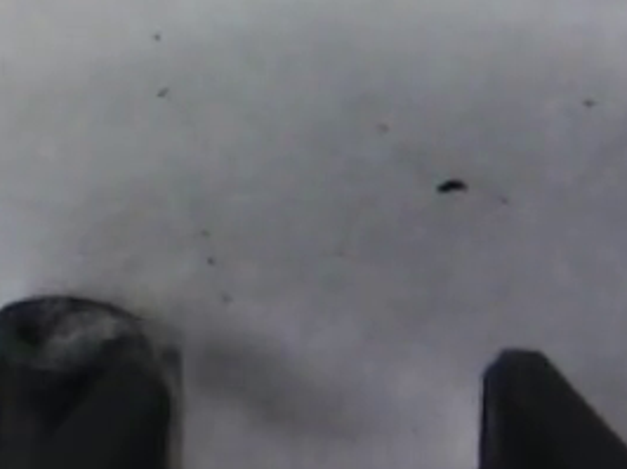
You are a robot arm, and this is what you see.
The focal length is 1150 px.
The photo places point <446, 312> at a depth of 14.7 cm.
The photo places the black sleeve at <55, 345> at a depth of 12.3 cm.
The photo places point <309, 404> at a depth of 15.1 cm.
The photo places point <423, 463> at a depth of 15.5 cm.
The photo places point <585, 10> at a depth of 13.5 cm.
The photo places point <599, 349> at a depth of 15.0 cm.
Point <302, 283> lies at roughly 14.5 cm from the camera.
